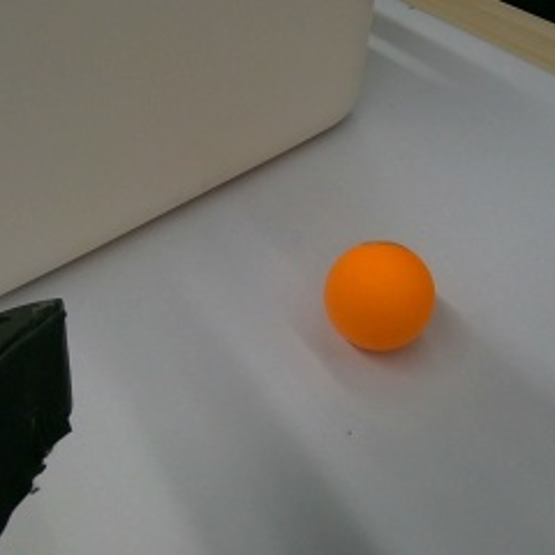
The true width of the small orange ping-pong ball is 3.8 centimeters.
The estimated depth of the small orange ping-pong ball from the camera is 17.2 centimeters.
